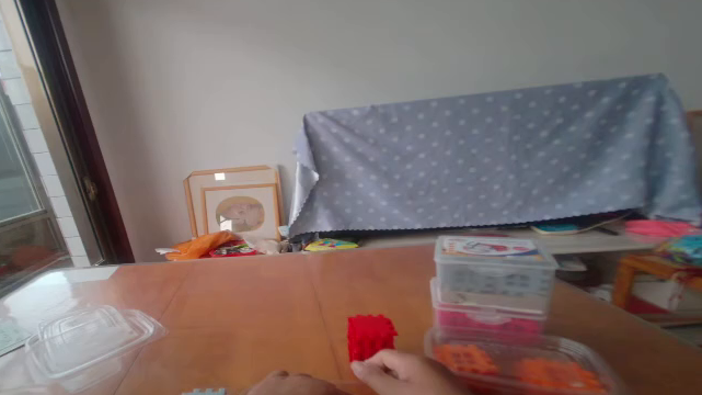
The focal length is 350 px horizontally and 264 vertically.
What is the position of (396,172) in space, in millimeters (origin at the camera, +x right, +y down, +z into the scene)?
(166, -135, 1592)

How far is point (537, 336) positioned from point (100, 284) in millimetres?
873

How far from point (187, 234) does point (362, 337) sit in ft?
5.205

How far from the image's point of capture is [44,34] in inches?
42.92

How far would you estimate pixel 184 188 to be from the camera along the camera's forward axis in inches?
66.60

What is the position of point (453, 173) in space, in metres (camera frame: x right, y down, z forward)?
(0.391, -0.125, 1.669)

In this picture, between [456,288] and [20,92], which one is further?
[20,92]

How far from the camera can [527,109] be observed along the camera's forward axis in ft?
5.383

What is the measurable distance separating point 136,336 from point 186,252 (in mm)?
1122

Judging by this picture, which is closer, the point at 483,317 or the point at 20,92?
the point at 483,317

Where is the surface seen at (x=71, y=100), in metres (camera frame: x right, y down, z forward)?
(-1.120, -0.536, 1.194)

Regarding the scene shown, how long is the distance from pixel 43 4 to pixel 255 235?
1488 mm

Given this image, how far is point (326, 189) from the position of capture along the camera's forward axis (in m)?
1.538

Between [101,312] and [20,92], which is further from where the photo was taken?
[20,92]

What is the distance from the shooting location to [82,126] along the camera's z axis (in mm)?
1236

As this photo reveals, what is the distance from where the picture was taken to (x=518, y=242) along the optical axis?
53.9 cm

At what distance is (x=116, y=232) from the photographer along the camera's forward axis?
1.439m

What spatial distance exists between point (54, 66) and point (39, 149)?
0.473 metres

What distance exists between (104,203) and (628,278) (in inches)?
85.27

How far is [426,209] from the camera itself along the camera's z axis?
1706 millimetres

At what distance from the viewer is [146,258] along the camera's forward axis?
1.808 m
